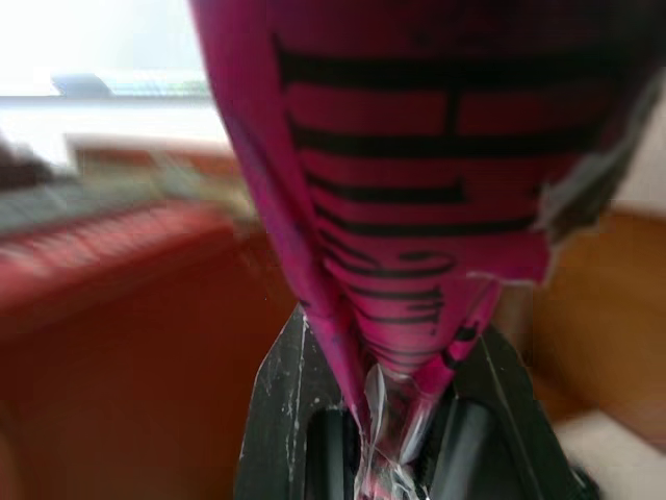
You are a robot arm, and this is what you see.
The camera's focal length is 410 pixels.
Question: Which of these is closer to the viewer: the spot at pixel (467, 371) or the pink cover at (417, 188)? Reply in plain English.
Answer: Should be the pink cover at (417, 188).

Question: What distance separates the spot at pixel (533, 105) from the camera? Reply in plain English.
Answer: It's 3.8cm away.

Question: how far away is the spot at pixel (410, 138) from the camera in this shot
Reply in plain English.
Answer: The spot at pixel (410, 138) sits about 4.1cm away.

Question: Determine whether the spot at pixel (353, 78) or the spot at pixel (462, 401) is closer to the camera. Reply in plain English.
Answer: The spot at pixel (353, 78) is the nearer one.

Question: Checking: how far is the spot at pixel (311, 131) from my camera right now? Reply in plain English.
Answer: The camera is 4.3cm from the spot at pixel (311, 131).

